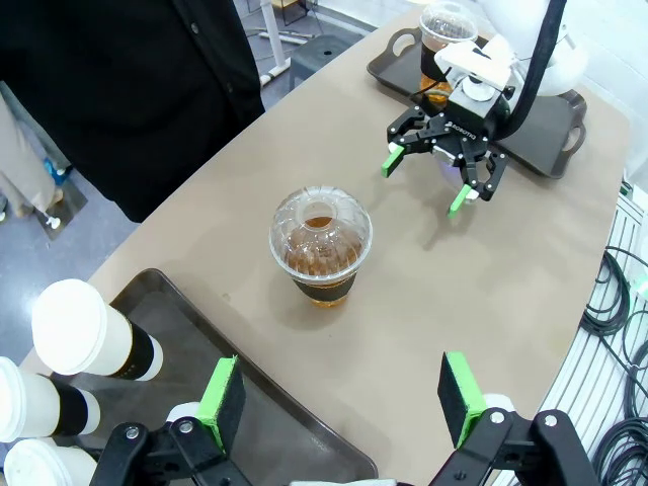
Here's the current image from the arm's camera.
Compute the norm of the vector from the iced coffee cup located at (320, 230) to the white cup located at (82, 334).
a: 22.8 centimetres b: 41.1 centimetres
a
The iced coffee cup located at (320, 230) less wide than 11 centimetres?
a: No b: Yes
b
